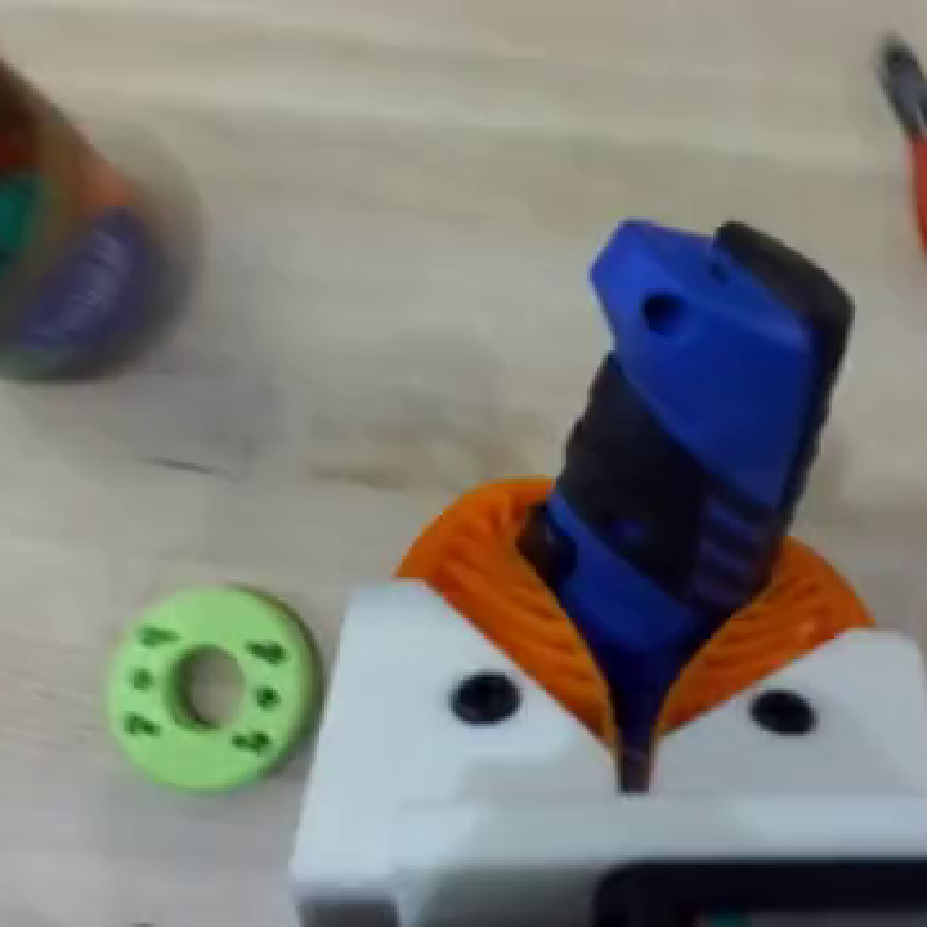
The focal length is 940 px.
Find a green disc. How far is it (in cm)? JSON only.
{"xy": [207, 758], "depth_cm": 41.3}
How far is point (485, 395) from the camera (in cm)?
45.7
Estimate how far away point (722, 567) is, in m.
0.152
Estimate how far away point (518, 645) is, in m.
0.137
